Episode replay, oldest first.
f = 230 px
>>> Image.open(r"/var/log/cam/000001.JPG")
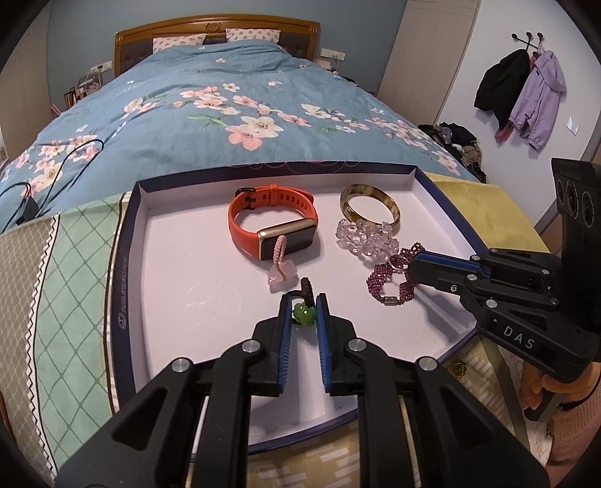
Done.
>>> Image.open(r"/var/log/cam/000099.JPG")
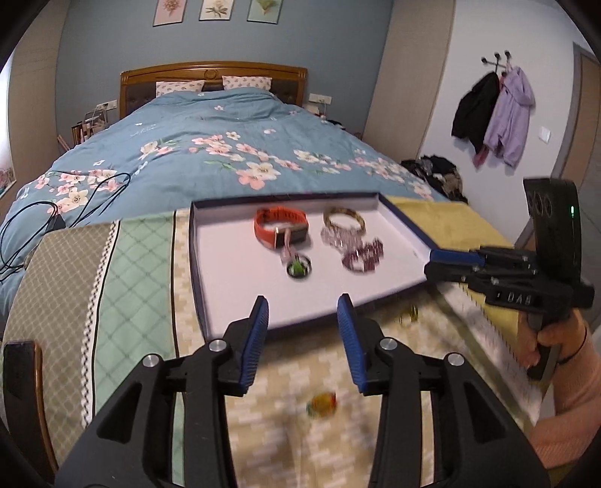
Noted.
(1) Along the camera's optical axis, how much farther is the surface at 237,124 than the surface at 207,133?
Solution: The camera's distance to the surface at 237,124 is greater than its distance to the surface at 207,133 by 33.3 cm.
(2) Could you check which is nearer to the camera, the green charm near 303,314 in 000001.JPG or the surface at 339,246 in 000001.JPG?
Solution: Between the surface at 339,246 in 000001.JPG and the green charm near 303,314 in 000001.JPG, the nearer to the camera turns out to be the green charm near 303,314 in 000001.JPG.
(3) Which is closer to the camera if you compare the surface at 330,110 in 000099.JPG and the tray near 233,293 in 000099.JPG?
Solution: Depth-wise, of the surface at 330,110 in 000099.JPG and the tray near 233,293 in 000099.JPG, the nearer is the tray near 233,293 in 000099.JPG.
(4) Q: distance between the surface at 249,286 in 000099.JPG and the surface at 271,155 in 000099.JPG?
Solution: Going straight from the surface at 249,286 in 000099.JPG to the surface at 271,155 in 000099.JPG covers 66.7 cm.
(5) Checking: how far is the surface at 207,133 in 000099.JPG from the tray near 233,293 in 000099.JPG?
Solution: Straight-line distance, the surface at 207,133 in 000099.JPG to the tray near 233,293 in 000099.JPG: 74.3 cm.
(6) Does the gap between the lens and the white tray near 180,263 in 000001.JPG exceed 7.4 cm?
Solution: Yes.
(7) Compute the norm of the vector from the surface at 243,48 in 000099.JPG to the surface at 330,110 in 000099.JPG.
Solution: The straight-line distance between the surface at 243,48 in 000099.JPG and the surface at 330,110 in 000099.JPG is 117.5 cm.
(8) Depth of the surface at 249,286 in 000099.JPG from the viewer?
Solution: The camera is separated from the surface at 249,286 in 000099.JPG by 21.8 cm.
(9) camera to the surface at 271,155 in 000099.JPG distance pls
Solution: The surface at 271,155 in 000099.JPG lies at roughly 78.0 cm from the camera.
